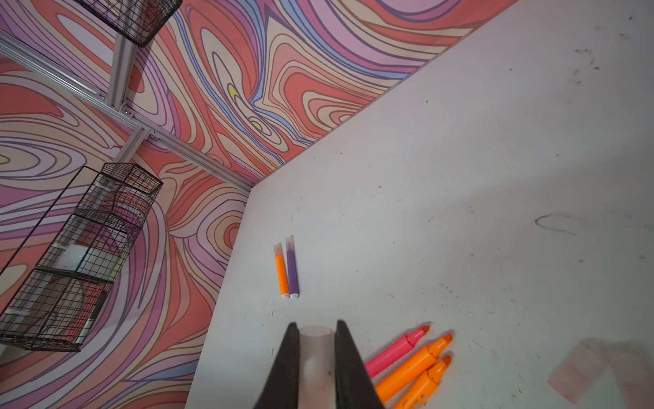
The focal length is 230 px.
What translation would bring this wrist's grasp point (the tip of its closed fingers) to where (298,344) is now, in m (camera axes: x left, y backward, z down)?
(0.004, 0.015, -0.005)

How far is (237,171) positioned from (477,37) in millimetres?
757

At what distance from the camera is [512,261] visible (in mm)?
219

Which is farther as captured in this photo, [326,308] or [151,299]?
[151,299]

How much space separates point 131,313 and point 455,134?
0.807m

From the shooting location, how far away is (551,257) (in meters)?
0.201

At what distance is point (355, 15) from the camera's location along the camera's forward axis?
1.390 ft

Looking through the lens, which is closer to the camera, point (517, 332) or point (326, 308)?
point (517, 332)

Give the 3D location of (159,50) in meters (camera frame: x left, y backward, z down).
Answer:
(0.364, -0.542, -0.339)

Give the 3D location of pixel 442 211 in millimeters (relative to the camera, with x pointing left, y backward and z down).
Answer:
(-164, -289, 9)

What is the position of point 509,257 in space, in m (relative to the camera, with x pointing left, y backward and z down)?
(-0.190, -0.222, 0.049)

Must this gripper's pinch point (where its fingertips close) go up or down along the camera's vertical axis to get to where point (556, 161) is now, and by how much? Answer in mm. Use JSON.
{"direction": "up", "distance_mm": 90}

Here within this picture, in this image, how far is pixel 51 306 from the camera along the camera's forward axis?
0.489m

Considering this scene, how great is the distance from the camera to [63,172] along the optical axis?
57.4 cm

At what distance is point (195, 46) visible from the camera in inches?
20.55

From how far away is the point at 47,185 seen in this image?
0.549 m

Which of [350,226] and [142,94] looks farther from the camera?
[142,94]

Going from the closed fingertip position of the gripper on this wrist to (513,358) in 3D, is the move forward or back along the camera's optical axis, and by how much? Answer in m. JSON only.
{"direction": "forward", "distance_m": 0.098}

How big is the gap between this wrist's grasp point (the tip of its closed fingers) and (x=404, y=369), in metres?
0.204

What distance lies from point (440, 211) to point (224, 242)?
0.705m

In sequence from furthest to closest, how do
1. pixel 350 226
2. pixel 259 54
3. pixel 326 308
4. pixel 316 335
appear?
pixel 259 54
pixel 350 226
pixel 326 308
pixel 316 335

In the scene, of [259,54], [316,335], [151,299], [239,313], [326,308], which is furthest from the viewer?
[151,299]

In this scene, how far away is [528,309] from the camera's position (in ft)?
0.649

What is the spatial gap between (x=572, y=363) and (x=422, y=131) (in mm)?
298

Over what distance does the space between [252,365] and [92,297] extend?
0.419 metres

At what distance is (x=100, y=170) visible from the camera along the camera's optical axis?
2.057ft

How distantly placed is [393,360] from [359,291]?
92 millimetres
